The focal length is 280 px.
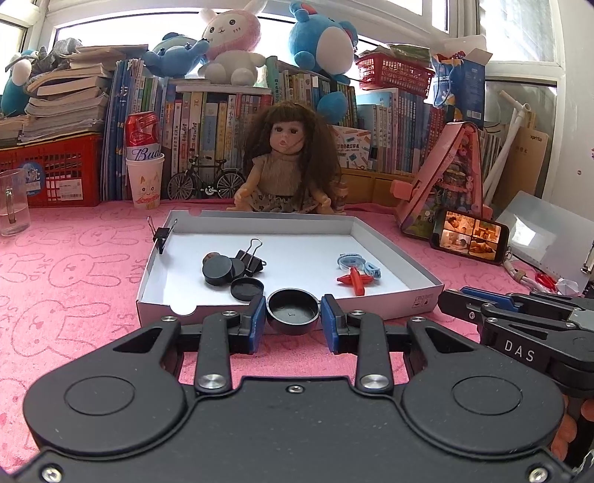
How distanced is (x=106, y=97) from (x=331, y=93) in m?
0.496

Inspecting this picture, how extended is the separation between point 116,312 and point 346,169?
55.4 centimetres

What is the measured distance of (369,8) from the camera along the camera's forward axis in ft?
2.015

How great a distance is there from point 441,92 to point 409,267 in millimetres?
685

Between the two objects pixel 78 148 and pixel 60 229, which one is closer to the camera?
pixel 60 229

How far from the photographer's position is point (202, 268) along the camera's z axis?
0.280 meters

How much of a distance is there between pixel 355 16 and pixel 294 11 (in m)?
0.235

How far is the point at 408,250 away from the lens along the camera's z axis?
453mm

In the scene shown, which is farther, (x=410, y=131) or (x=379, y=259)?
(x=410, y=131)

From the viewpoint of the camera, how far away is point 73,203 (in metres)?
0.439

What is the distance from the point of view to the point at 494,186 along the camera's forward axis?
0.670m

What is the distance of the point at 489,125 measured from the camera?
2.301 ft

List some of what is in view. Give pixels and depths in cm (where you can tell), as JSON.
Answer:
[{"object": "black cap", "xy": [293, 311], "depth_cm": 16.1}, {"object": "box", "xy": [371, 305]}]

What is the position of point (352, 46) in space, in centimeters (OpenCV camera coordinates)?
(15.7, -51.2, 62.2)

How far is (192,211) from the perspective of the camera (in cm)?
49.9

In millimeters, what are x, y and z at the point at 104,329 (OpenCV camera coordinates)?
(-164, 82, 187)

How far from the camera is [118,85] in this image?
1.347ft

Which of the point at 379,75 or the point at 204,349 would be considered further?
the point at 379,75
